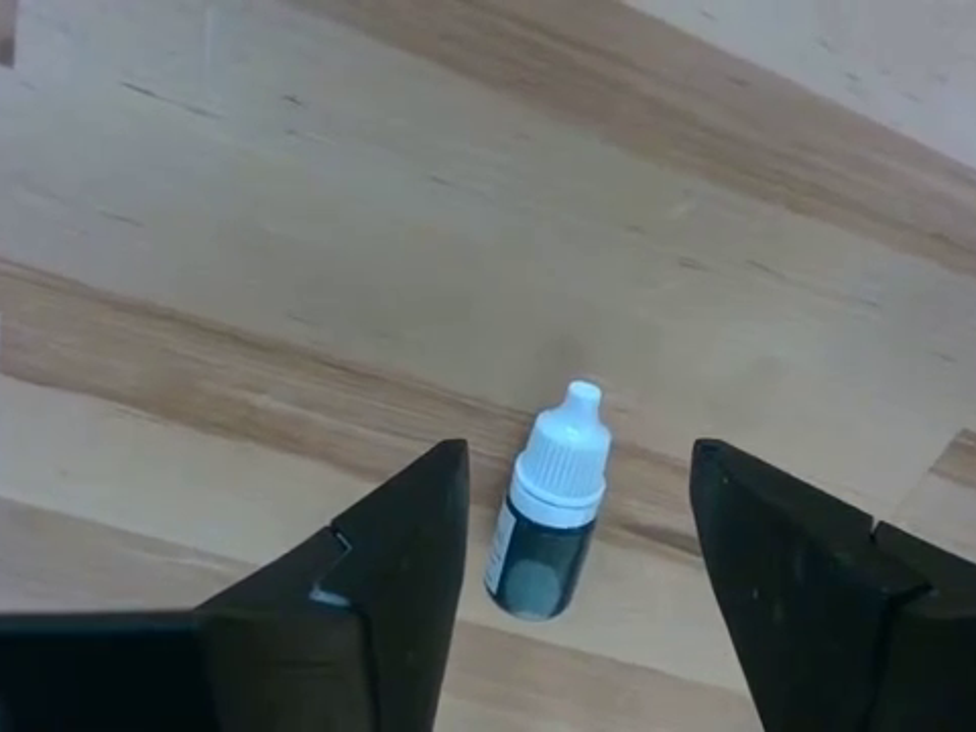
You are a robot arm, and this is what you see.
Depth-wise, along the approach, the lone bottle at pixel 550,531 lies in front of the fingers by 0.9 cm.
